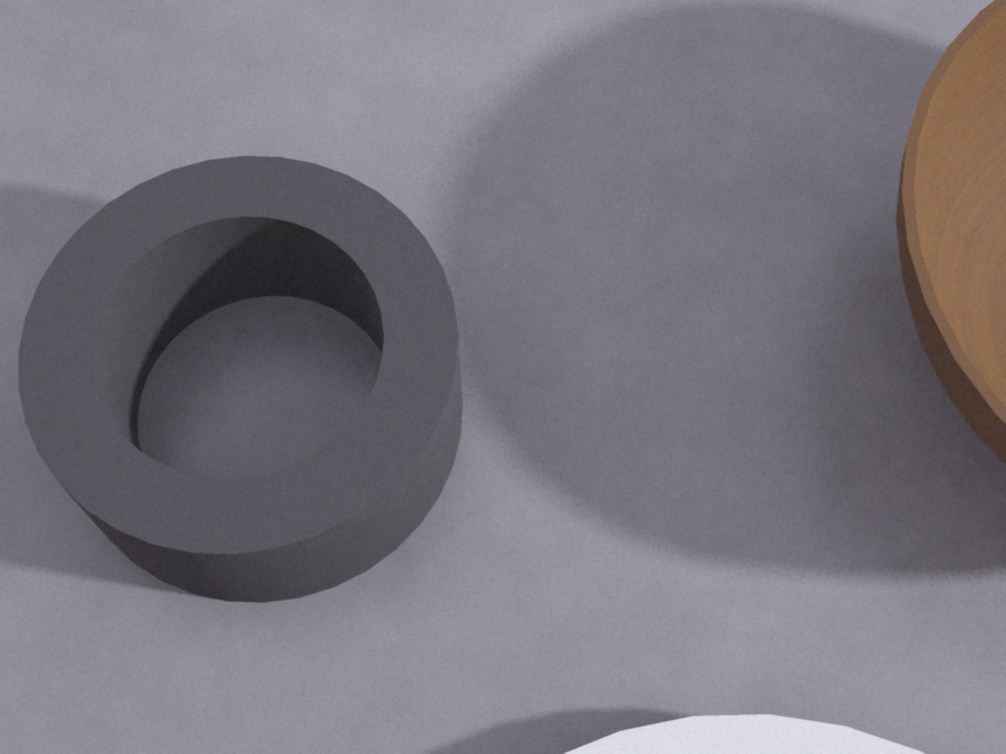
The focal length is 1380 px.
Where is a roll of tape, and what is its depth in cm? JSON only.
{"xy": [196, 271], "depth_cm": 39.6}
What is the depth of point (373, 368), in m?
0.41
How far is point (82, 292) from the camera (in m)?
0.37
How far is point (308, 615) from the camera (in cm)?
38.2
